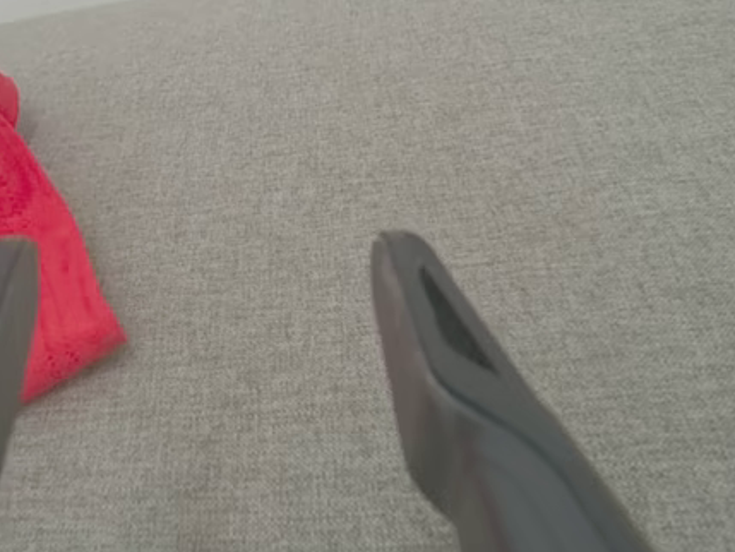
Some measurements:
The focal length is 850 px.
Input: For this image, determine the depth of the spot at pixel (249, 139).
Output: I'd say 27cm.
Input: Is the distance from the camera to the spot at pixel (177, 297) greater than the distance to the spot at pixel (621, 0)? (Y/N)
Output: N
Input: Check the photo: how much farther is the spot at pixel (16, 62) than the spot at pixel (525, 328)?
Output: 15cm behind.
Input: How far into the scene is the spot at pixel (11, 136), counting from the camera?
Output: Somewhere near 23cm.
